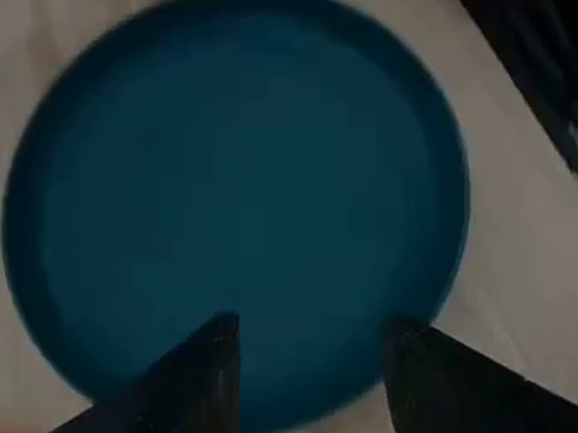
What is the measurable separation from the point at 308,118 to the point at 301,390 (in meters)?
0.121

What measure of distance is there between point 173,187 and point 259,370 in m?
0.094

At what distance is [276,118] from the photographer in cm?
25.7

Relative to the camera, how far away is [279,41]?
0.261 meters

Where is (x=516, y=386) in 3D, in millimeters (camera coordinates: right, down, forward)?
(31, 23, 73)

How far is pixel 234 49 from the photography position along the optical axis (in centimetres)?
26.5

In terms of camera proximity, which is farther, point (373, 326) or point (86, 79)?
point (86, 79)

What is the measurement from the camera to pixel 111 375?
0.741 feet

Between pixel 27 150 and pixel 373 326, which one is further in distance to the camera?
pixel 27 150

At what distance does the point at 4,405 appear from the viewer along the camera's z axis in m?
0.239

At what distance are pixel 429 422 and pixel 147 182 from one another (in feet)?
0.666

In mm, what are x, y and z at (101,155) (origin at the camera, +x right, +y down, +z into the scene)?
(-91, -30, 262)

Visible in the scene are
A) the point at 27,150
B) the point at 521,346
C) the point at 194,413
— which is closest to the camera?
the point at 194,413

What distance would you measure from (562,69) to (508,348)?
0.423 ft

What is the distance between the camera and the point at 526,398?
0.229 feet

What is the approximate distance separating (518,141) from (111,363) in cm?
20.3

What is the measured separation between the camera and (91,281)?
245 mm

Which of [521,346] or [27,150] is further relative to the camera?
[27,150]

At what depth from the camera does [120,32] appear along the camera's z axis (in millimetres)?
258

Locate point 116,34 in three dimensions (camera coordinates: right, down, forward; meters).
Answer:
(-0.081, -0.086, 0.258)

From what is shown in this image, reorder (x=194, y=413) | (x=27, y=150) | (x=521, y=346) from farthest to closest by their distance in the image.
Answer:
(x=27, y=150) → (x=521, y=346) → (x=194, y=413)

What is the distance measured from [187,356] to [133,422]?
0.069 feet

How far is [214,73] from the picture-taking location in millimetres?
267
